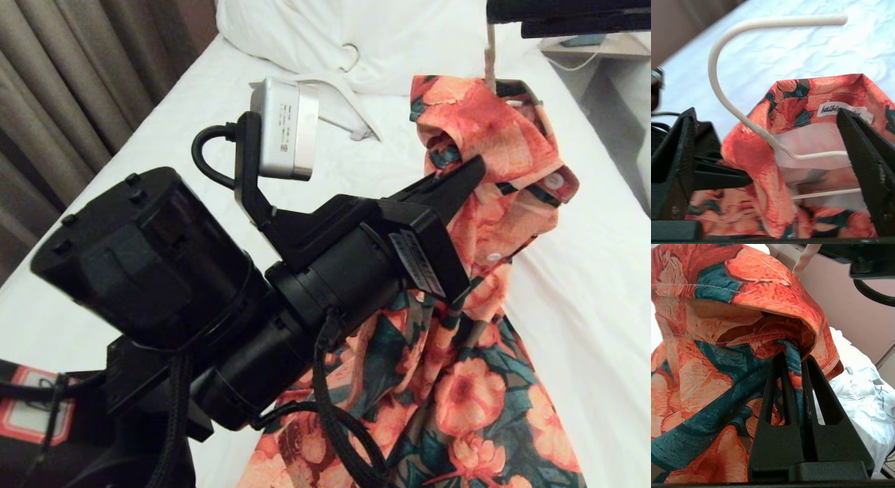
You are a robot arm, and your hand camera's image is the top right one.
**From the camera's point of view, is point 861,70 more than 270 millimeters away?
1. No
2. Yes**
2.

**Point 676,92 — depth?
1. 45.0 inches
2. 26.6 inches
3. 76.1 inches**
2.

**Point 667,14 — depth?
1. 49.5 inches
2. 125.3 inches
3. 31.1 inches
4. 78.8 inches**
1.

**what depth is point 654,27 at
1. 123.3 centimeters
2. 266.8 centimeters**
1.

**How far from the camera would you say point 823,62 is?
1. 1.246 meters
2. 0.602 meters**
2.

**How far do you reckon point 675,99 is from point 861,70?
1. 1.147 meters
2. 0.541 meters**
2.

